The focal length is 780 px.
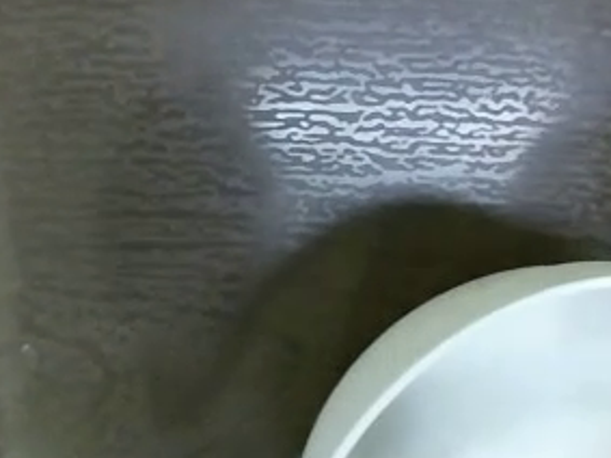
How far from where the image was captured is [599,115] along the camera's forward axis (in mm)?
192

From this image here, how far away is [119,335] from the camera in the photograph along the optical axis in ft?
0.56

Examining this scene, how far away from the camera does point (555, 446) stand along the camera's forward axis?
0.615ft

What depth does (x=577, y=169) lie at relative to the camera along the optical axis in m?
0.20

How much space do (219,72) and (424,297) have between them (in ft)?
0.25

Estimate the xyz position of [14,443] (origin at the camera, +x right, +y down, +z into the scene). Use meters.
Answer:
(-0.068, 0.050, 0.169)

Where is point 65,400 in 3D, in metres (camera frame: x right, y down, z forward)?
(-0.055, 0.039, 0.170)

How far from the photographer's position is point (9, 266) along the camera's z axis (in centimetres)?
15.9

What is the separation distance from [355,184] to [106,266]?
59 mm

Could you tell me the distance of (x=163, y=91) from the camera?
6.29 inches

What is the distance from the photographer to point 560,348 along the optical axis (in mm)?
181

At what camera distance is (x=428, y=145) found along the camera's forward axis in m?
0.18

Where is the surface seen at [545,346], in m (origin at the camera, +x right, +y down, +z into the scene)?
(0.058, 0.028, 0.182)

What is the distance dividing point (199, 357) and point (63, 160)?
55 mm

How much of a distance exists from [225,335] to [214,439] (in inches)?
1.08

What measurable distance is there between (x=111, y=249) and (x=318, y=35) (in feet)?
0.21

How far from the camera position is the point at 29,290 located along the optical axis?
0.16 m

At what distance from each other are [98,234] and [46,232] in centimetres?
1.1
